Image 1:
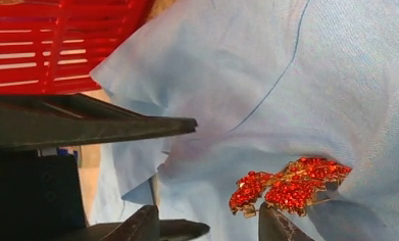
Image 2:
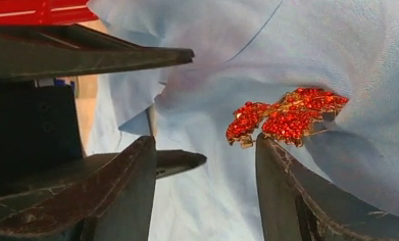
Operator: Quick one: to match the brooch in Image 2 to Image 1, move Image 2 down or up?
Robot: down
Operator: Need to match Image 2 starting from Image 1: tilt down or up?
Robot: down
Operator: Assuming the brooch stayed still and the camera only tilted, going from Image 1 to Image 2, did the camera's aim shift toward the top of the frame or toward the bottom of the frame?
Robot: toward the bottom of the frame
